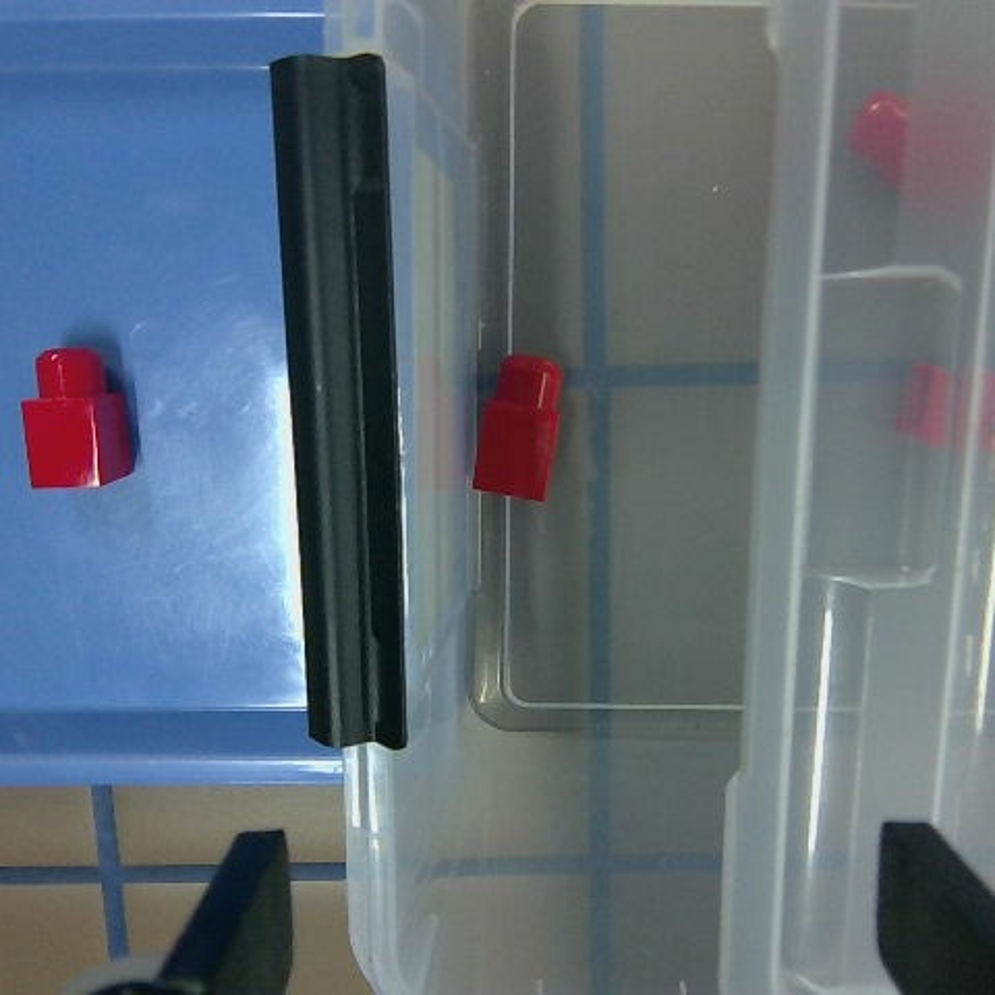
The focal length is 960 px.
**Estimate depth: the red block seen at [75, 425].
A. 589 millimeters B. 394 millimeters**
B

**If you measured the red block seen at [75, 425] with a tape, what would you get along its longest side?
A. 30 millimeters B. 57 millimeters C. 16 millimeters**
B

